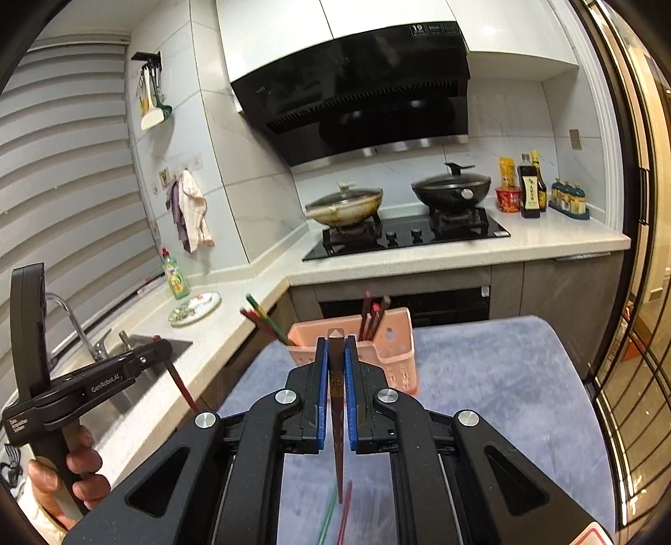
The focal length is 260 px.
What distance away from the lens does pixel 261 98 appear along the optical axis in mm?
810

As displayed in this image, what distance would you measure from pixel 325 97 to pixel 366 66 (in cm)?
20.4

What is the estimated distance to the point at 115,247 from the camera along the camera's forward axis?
0.784 metres

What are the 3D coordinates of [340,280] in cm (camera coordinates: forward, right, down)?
(83.8, 1.0, -0.5)

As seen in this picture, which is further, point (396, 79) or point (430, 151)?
point (430, 151)

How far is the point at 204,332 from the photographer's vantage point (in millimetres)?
636

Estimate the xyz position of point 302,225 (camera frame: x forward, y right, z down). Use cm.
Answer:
(136.4, -18.8, -30.2)

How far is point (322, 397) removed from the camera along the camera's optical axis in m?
0.082

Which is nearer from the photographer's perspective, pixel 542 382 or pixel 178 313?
pixel 542 382

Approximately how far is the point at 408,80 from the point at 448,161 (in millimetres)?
491

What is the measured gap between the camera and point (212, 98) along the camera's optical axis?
706 millimetres

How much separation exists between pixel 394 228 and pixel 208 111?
87.7 centimetres

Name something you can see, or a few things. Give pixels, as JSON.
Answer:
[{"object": "brown chopstick", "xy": [336, 419]}]

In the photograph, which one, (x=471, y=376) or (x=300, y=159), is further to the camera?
(x=300, y=159)

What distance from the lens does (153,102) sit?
0.627 metres

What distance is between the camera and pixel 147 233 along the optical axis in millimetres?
957

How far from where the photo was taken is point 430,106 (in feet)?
2.800

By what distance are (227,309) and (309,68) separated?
0.891 m
